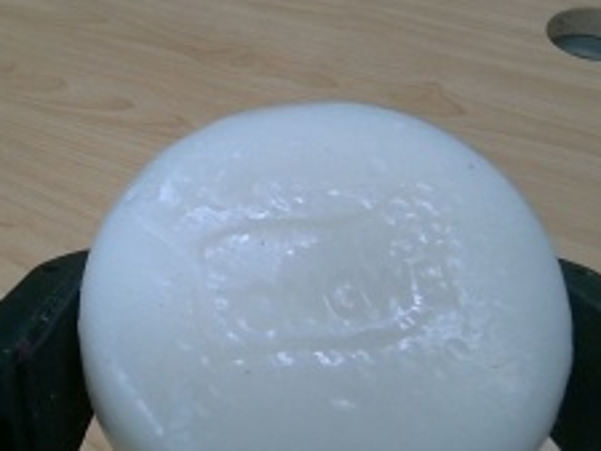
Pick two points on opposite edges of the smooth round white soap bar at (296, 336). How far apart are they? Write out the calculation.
Real size: about 6.5 cm
Opposite edges: (81, 336), (570, 336)
Size in pixels = 570 - 81 = 489 px
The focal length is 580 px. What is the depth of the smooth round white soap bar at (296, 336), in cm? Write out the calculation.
Depth = focal length * real size / size in pixels = 580 * 6.5 / 489 = 7.7 cm
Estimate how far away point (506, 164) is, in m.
0.269
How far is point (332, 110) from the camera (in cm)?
9.0
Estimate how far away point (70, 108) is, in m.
0.325
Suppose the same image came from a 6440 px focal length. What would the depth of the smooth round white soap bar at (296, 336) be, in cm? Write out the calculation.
Depth = focal length * real size / size in pixels = 6440 * 6.5 / 489 = 85.6 cm
